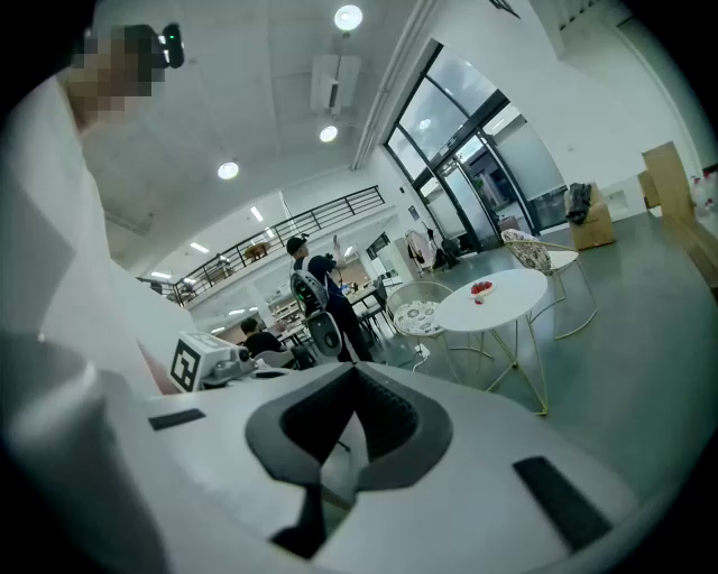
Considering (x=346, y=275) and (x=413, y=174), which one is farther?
(x=346, y=275)

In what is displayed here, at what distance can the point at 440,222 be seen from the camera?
4685mm

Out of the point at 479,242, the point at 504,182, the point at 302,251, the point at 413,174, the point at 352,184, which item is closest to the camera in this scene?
the point at 302,251

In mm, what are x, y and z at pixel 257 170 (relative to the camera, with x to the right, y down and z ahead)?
(-3109, -3456, 4168)

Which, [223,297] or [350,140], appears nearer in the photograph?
[223,297]

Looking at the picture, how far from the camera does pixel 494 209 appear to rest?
123.53 inches

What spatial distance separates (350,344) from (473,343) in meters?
1.131

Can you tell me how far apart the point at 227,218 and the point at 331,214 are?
364.7 centimetres

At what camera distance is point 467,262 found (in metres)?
3.841

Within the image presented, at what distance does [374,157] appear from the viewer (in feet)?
16.637

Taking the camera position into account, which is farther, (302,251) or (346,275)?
(346,275)

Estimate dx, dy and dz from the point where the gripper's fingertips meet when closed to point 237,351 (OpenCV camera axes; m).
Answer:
(-0.164, 0.043, 0.093)

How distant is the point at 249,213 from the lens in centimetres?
500.6

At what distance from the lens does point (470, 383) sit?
91.8cm

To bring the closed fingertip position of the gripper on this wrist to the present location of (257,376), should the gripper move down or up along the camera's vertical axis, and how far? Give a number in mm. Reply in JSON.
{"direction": "down", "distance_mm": 74}

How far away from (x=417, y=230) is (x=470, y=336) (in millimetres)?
4352

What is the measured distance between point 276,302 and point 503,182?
6.725 metres

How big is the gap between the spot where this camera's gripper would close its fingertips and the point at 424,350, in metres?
1.745

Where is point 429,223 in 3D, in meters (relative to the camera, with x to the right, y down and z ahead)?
(2.095, -1.792, 4.693)

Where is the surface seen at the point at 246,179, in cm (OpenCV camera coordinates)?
(-344.5, -317.4, 413.8)

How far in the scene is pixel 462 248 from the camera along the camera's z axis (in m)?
4.394

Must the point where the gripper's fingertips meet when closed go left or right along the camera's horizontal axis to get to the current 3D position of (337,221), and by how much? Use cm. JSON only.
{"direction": "left", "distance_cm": 68.5}

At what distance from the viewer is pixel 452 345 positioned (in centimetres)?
140.0

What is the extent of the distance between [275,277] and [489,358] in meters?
5.257

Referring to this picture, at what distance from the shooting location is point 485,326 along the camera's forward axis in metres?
0.456

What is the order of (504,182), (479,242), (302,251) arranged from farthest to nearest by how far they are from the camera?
(479,242)
(504,182)
(302,251)

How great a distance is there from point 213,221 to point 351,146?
17.567 feet
